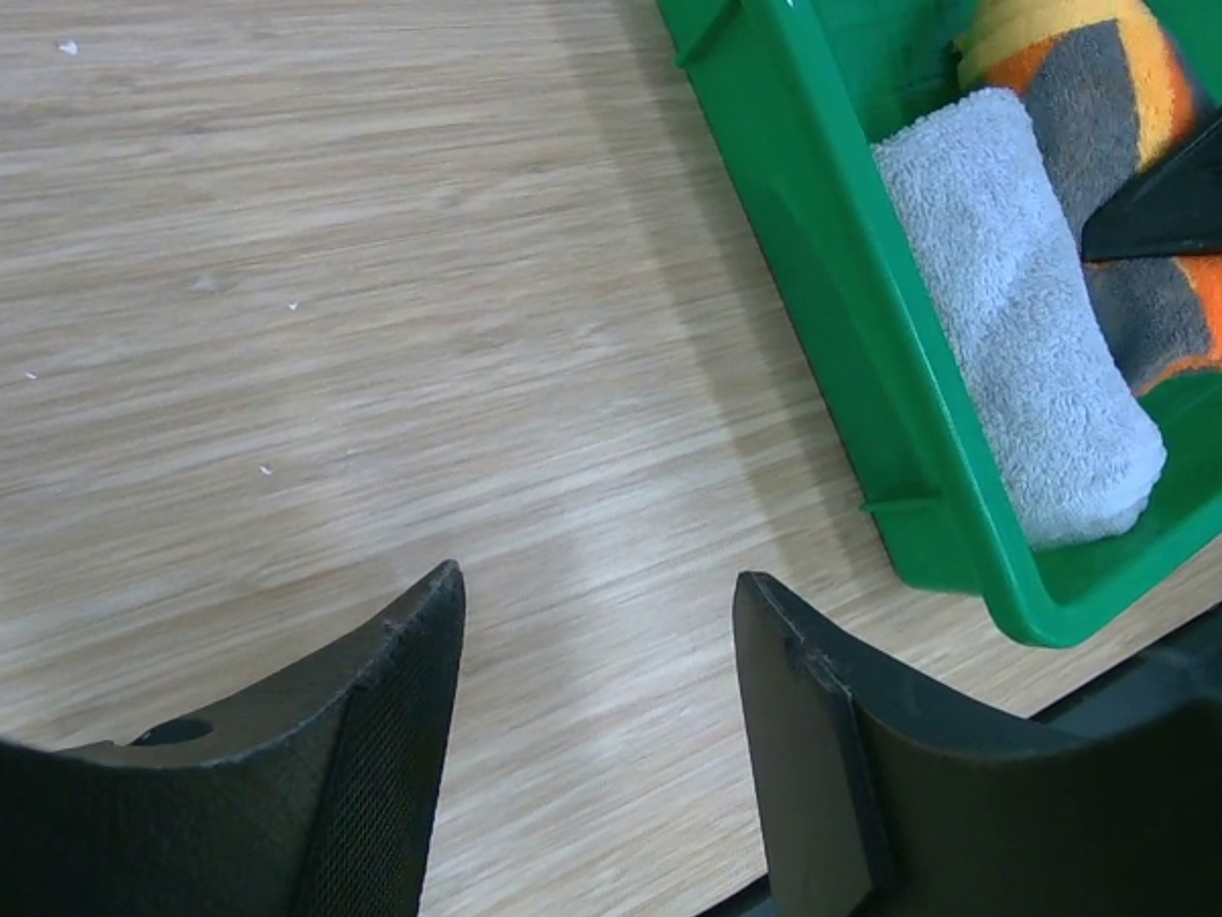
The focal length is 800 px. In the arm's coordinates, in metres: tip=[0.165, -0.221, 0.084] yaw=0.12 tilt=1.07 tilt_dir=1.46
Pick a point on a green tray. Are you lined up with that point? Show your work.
Green tray: at (800, 82)
Where the gripper would land if it went straight down: (506, 597)
Offset right in the picture ≈ 0.055 m
Offset up in the picture ≈ 0.125 m
Picture right, in the arm's axes = (cos(yaw), sin(yaw)) = (cos(0.12), sin(0.12)) = (0.993, 0.120)
Picture up, in the arm's axes = (-sin(yaw), cos(yaw)) = (-0.120, 0.993)
Move = offset right · picture right + offset up · picture up = 0.055 · (0.993, 0.120) + 0.125 · (-0.120, 0.993) = (0.040, 0.131) m
New position = tip + move = (0.165, -0.221) + (0.040, 0.131) = (0.205, -0.090) m
Length of the move = √(0.040² + 0.131²) = 0.137 m
Lined up (within 0.02 m)? 0.137 ≥ 0.02, so no
